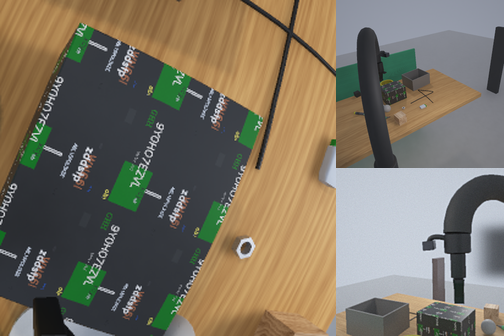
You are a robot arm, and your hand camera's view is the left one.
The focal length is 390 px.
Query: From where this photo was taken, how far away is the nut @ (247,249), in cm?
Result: 31.7 centimetres
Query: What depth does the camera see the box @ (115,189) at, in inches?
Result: 7.1 inches
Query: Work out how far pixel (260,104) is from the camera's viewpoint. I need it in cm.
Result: 31.1 centimetres
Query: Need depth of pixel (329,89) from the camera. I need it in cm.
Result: 34.0 centimetres
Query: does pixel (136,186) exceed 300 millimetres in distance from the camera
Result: no
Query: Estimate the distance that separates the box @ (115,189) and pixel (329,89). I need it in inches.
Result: 9.8 inches
